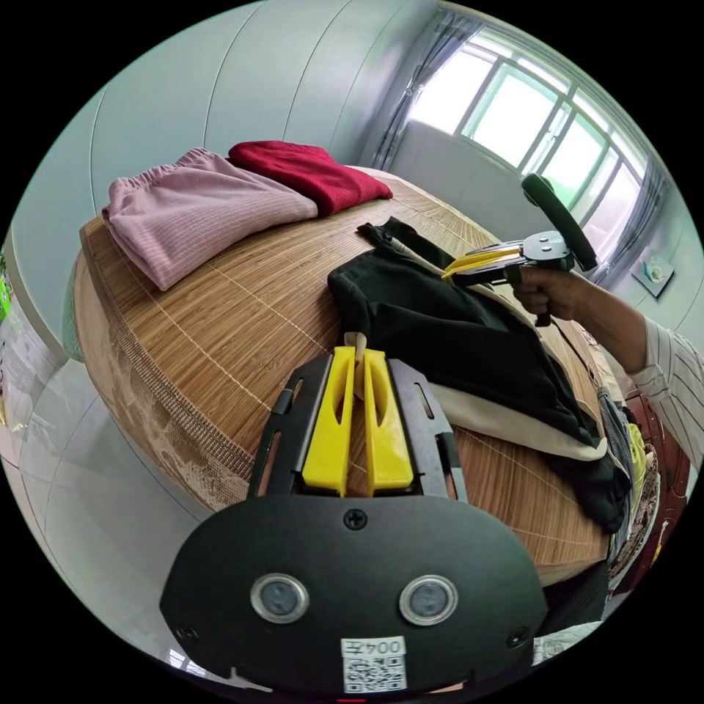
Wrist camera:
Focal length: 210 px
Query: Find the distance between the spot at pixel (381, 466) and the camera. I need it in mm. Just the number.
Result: 66
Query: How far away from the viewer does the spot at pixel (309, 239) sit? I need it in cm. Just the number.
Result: 27.5
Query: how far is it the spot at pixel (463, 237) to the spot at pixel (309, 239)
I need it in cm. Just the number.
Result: 68.5
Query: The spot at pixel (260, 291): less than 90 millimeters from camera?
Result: No.
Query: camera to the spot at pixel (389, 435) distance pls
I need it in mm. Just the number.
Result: 76
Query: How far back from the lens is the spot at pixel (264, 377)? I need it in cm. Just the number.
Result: 14.8
